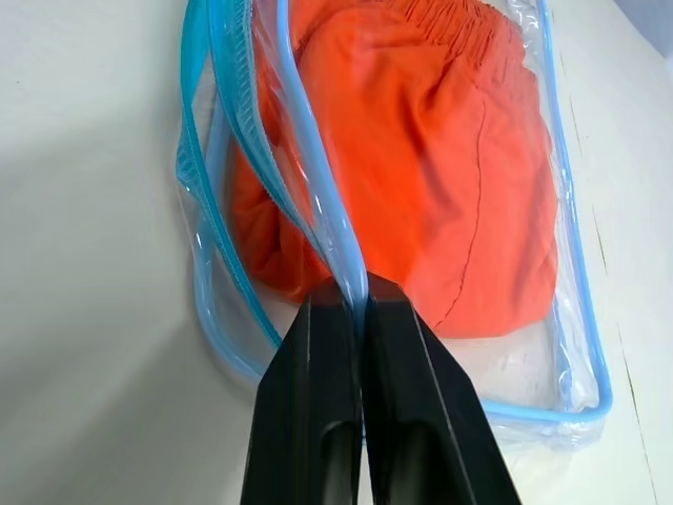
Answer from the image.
depth excess of point (431,194) over point (337,242) (millimeters): 70
